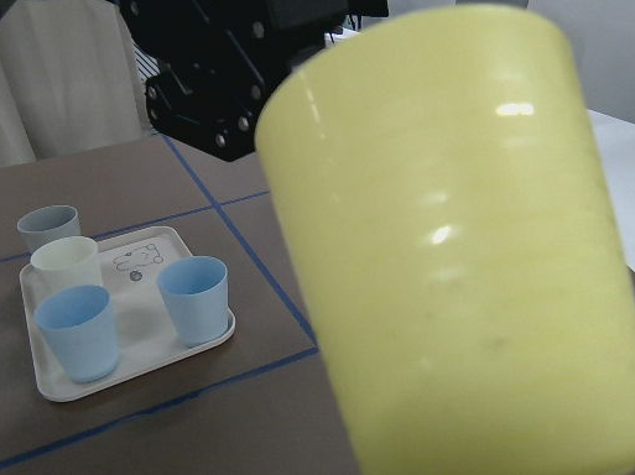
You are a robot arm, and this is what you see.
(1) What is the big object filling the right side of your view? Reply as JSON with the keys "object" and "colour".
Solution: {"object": "cup", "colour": "yellow"}
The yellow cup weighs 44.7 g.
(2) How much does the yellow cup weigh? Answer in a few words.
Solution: 44.7 g
(3) Please tell me the depth of the spot at [141, 38] as seen from the camera. [centimeters]
Solution: 24cm
(4) Of the cup at [470, 259] and the spot at [97, 109], which lies nearer to the camera?
Solution: the cup at [470, 259]
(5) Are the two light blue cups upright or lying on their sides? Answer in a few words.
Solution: Both are upright.
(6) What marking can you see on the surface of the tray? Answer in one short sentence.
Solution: The tray has a simple line drawing of a cartoon animal on it.
